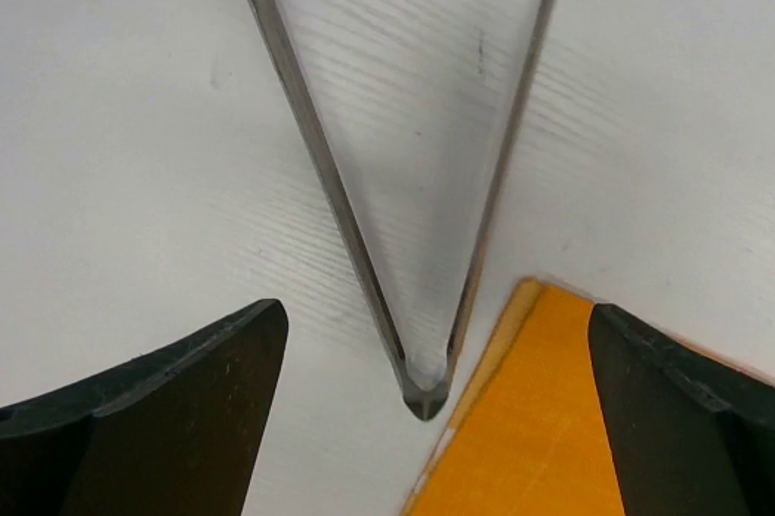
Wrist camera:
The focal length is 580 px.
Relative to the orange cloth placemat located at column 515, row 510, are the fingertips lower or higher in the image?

higher

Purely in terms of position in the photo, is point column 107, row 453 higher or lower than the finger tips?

lower

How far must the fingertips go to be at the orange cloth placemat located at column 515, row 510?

18.7 cm

